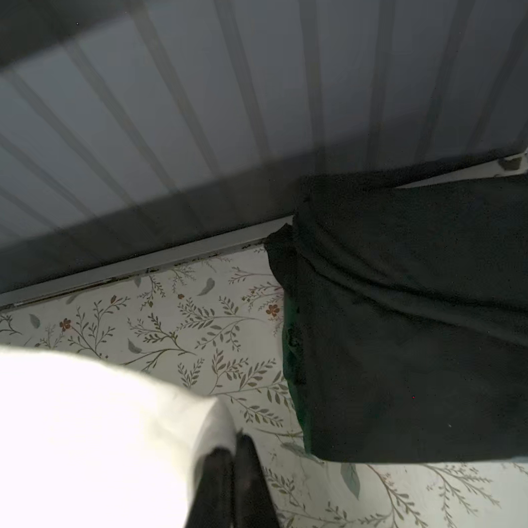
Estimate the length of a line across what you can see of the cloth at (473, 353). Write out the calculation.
True size ~ 22.0 cm
Opposite edges: (464, 181), (479, 459)
Apparent size = sqrt((479 - 464)**2 + (459 - 181)**2) = 278 px
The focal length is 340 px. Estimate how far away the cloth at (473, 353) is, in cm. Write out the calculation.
Distance = focal length * true size / apparent size = 340 * 22.0 / 278 = 26.9 cm
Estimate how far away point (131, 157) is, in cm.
34.3
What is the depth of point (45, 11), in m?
0.222
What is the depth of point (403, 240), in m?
0.299
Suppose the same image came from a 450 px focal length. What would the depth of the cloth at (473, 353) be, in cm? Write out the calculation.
Distance = focal length * true size / apparent size = 450 * 22.0 / 278 = 35.6 cm
